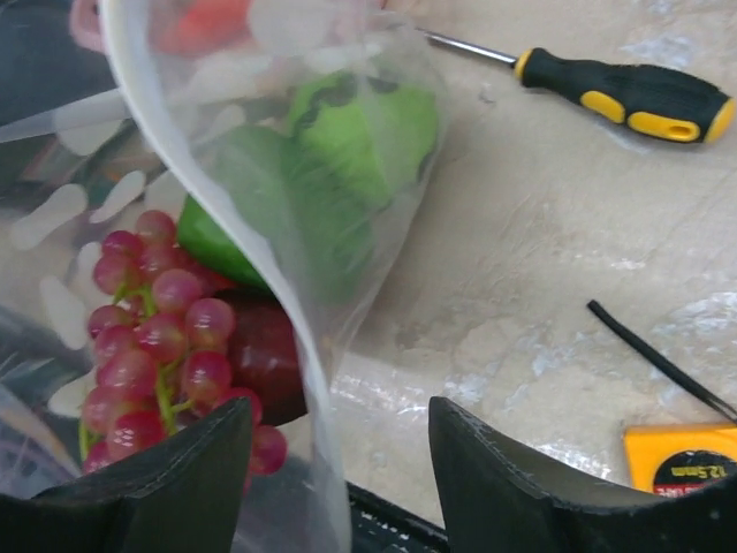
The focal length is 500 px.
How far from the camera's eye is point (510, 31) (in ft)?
0.960

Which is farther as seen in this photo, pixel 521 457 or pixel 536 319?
pixel 536 319

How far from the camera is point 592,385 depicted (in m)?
0.268

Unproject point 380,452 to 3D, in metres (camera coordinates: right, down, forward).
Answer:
(0.007, 0.114, 0.323)

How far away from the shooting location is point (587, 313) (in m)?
0.270

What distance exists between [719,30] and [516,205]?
12.2 cm

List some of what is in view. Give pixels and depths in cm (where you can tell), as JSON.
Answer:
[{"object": "orange tape measure", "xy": [693, 455], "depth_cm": 23.0}, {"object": "black strip", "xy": [665, 363], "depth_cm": 25.1}, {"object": "yellow-black screwdriver", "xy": [630, 95], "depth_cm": 23.9}, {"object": "green food", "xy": [336, 173]}, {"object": "dark red fruit", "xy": [267, 360]}]

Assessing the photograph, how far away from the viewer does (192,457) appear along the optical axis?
0.088 meters

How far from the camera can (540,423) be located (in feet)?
0.914

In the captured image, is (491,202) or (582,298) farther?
(491,202)

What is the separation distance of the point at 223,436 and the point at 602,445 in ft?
0.747

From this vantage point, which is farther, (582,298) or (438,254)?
(438,254)

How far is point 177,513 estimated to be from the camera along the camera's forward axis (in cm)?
7.5

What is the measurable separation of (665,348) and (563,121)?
129 millimetres

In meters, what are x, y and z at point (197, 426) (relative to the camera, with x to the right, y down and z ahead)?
(-0.037, 0.032, 0.105)

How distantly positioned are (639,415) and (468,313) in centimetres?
10.1

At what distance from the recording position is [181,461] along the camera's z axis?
86 millimetres

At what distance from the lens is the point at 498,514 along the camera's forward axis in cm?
7.7
